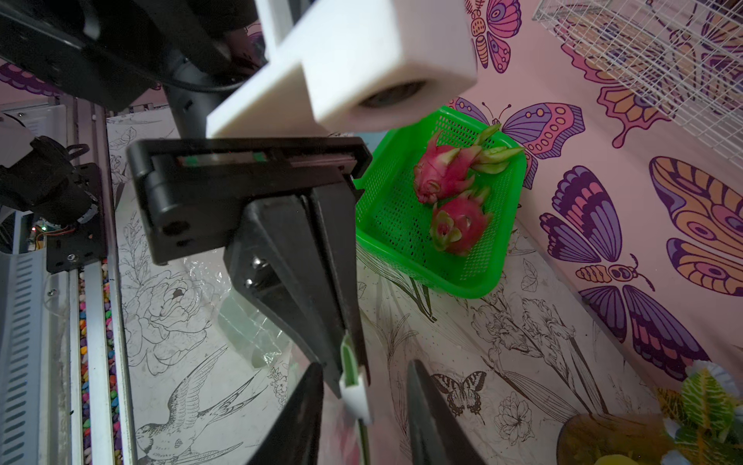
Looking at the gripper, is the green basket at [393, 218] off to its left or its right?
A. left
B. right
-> B.
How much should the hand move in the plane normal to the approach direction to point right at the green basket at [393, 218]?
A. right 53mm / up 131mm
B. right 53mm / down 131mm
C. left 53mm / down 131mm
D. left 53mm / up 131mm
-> B.
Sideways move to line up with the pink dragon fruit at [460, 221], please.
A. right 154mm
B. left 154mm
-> A.
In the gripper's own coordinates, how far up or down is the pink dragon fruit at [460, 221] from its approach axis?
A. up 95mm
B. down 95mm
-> B.
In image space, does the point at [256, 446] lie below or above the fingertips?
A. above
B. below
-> B.
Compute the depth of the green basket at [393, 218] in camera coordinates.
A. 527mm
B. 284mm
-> A.
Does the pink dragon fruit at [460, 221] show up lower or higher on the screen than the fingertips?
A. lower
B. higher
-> B.
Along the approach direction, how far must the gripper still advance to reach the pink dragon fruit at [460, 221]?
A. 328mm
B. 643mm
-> A.
